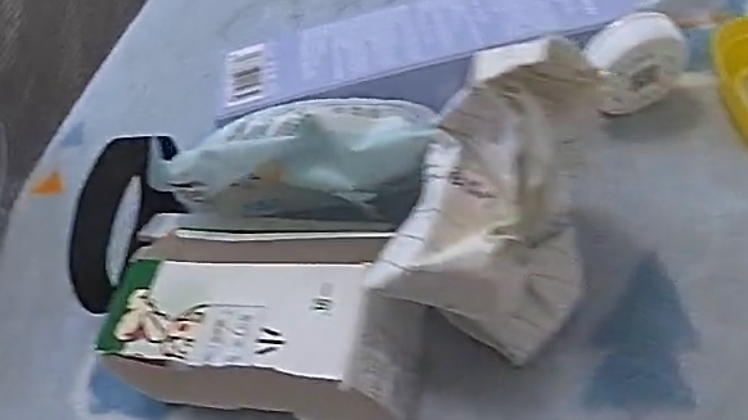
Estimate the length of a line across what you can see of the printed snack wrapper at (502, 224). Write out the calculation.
True size ≈ 7.2 cm
Edge pixels: (456, 324), (582, 54)
Size in the image = √((582 − 456)² + (324 − 54)²) = 298 px
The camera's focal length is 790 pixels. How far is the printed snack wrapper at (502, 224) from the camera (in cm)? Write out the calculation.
Distance = focal length × true size / size in the image = 790 × 7.2 / 298 = 19.1 cm
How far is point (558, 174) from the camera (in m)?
0.182
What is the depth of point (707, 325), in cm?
21.0
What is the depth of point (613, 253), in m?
0.233
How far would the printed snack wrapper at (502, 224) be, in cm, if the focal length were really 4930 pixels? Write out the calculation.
Distance = focal length × true size / size in the image = 4930 × 7.2 / 298 = 119.1 cm
